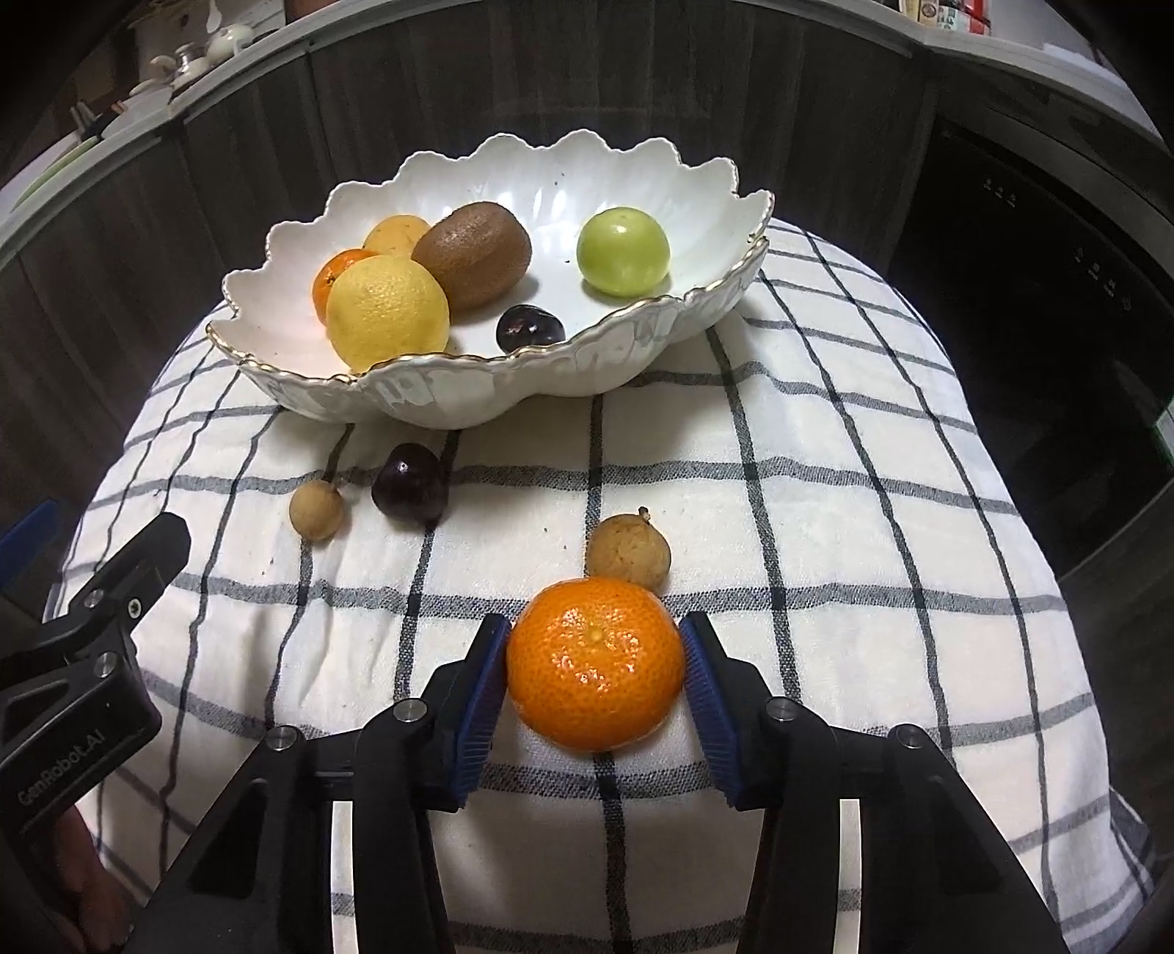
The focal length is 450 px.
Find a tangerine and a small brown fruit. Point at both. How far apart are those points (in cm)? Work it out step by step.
Tangerine: pixel (593, 650), depth ≈ 9.8 cm
Small brown fruit: pixel (625, 548), depth ≈ 12.8 cm
Gap across the image ≈ 2.2 cm
Depth gap = 12.8 - 9.8 = 3.0 cm
Straight-line distance = √(gap across the image² + depth gap²) = √(2.2² + 3.0²) = 3.7 cm
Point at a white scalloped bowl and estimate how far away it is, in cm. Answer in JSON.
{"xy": [552, 187], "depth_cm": 27.3}
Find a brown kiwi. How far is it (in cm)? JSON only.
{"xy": [478, 249], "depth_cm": 18.5}
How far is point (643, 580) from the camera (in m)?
0.126
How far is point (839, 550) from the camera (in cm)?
14.8
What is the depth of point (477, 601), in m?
0.142
